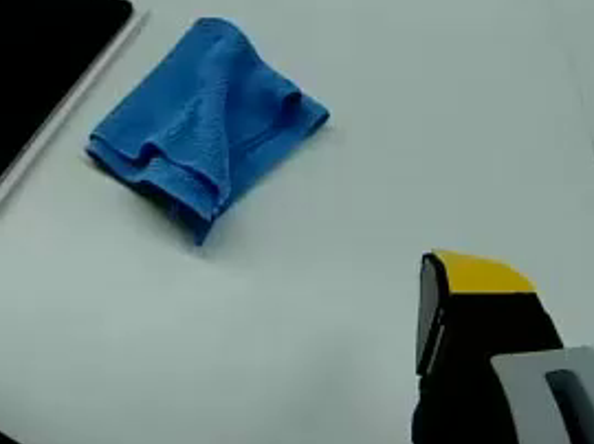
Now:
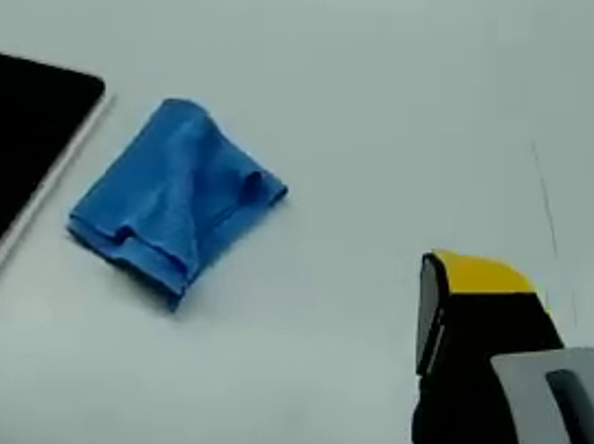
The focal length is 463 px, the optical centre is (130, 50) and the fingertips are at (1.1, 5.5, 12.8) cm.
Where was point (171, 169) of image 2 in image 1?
[202, 81]
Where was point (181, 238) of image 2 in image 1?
[213, 156]
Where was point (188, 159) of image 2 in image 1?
[221, 73]
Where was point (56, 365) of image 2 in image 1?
[66, 305]
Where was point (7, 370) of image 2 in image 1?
[11, 310]
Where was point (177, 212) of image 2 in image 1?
[208, 126]
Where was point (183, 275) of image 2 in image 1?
[214, 200]
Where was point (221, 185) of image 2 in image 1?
[255, 107]
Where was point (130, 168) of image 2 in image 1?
[159, 86]
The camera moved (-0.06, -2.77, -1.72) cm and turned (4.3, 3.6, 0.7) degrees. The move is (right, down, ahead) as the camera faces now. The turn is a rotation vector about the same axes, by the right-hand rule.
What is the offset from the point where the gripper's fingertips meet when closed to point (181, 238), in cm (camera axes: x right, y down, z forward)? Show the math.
Match in image 1: (213, 156)
Lens distortion: too large to triangulate
Depth by eye: about 19.0 cm
Right of the camera: about 2.2 cm
Down from the camera: about 8.2 cm
From the fingertips = (right, down, depth) - fingertips = (2.2, 8.2, 19.0) - (1.1, 5.5, 12.8) = (1.1, 2.7, 6.2) cm
If I closed now, would that point be between the fingertips? no
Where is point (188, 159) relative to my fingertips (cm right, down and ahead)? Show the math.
Match in image 1: (221, 73)
Lens distortion: small
Corrected for the turn = (221, 73) rotated by (-4.3, -3.6, -0.7) degrees = (192, 107)
Shift in y = 107 - 159 = -52 px
Pixels from centre = 107 - 50 = 57 px
Depth = (focal length * move down - pixels from centre * move ahead) / shift = (463 * (-2.77) - 57 * (-1.72)) / (-52) = (-1282.51 - (-98.04)) / (-52) = -1184.47 / (-52) = 22.8 cm
Right of the camera: about 2.9 cm
Down from the camera: about 5.5 cm
From the fingertips = (right, down, depth) - fingertips = (2.9, 5.5, 22.8) - (1.1, 5.5, 12.8) = (1.8, 0.0, 10.0) cm
If I closed now, would that point be between the fingertips? no
